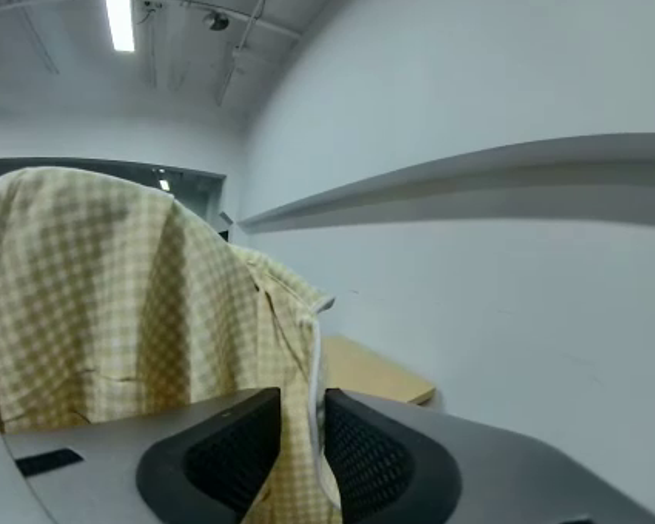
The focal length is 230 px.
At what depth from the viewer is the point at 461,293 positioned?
73.0 centimetres

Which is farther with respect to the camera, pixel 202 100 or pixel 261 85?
pixel 202 100

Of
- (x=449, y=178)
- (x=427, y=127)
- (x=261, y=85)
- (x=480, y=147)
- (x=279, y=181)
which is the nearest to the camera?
(x=480, y=147)

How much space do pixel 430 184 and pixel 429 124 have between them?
0.753 feet

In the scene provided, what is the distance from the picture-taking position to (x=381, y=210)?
1065 millimetres

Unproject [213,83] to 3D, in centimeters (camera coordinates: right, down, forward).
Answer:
(-146.5, -241.7, 249.3)

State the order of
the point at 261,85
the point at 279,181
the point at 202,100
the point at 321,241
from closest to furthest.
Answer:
the point at 321,241, the point at 279,181, the point at 261,85, the point at 202,100

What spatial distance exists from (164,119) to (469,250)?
367.6 cm

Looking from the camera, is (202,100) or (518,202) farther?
(202,100)

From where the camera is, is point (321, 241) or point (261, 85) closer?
point (321, 241)

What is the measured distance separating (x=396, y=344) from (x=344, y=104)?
1189 millimetres

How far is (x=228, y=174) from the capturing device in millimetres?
2954

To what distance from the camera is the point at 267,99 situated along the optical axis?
219.2 cm

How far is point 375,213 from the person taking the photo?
3.605ft

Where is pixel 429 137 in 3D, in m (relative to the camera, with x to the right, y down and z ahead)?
(0.335, -0.405, 0.693)

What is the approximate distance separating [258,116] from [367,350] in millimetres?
2750

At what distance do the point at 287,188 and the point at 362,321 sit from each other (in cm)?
105.4

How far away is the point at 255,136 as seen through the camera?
2.49 meters

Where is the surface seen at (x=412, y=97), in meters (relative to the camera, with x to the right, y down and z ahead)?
(0.316, -0.599, 0.742)

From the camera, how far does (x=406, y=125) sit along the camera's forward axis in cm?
76.9

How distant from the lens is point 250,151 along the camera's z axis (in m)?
2.61

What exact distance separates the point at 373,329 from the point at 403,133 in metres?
0.83

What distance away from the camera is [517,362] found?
550 mm
